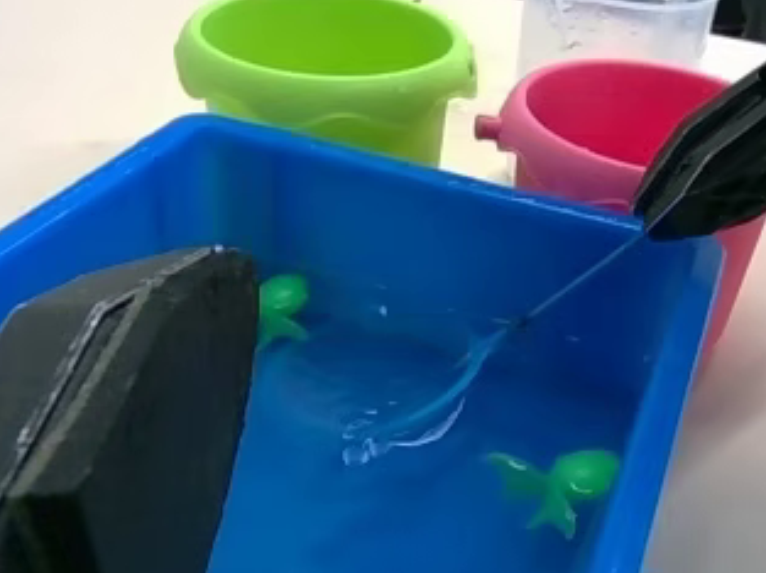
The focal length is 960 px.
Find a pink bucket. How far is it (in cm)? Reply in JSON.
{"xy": [615, 118], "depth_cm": 39.4}
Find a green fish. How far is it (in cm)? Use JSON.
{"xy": [285, 295], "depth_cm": 33.3}
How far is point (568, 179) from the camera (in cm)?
29.9
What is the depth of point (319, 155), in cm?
31.7
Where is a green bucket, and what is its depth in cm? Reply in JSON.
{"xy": [316, 40], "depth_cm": 41.5}
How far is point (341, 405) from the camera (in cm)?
30.7
